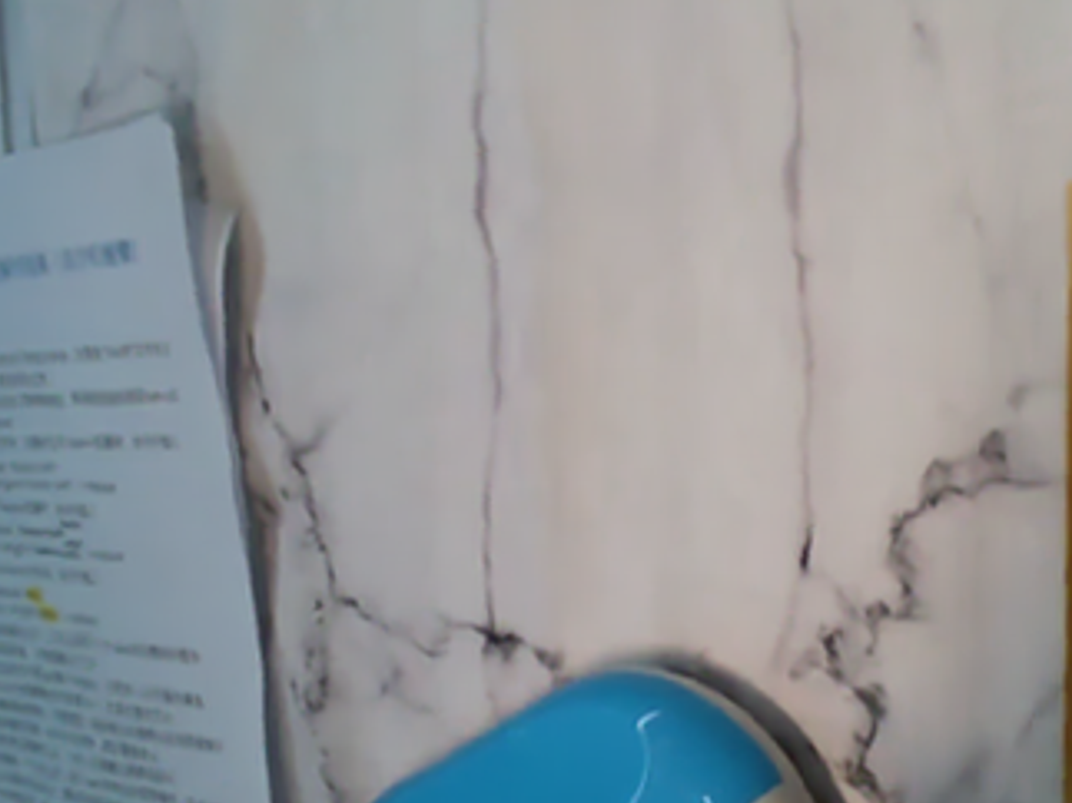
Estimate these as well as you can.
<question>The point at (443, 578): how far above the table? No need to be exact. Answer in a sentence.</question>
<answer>Its height is 0 millimetres.</answer>
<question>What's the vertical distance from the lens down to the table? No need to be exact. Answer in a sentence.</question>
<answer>It's 270 millimetres up.</answer>
